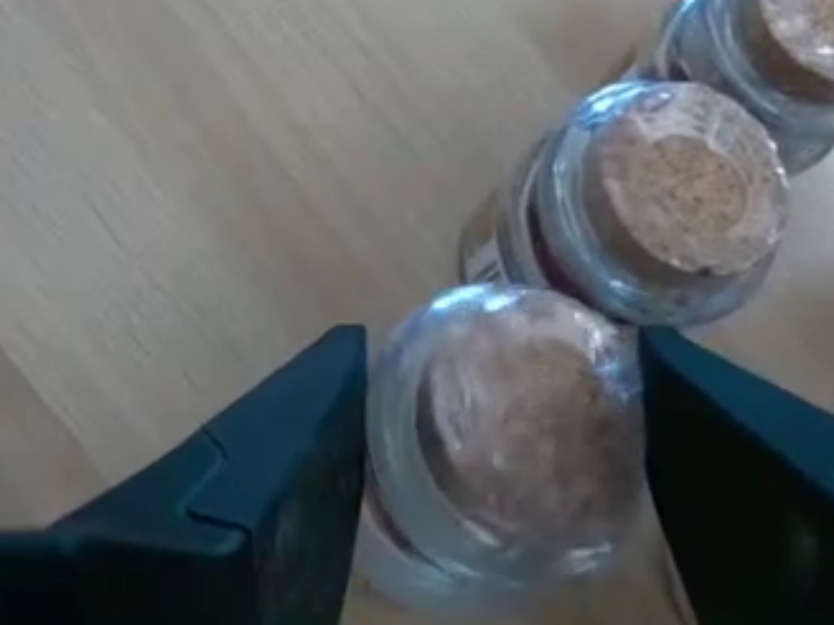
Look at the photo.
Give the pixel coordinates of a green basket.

The camera can't see the green basket from here.

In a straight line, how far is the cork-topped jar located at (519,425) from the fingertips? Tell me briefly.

Around 0.017 meters to the cork-topped jar located at (519,425).

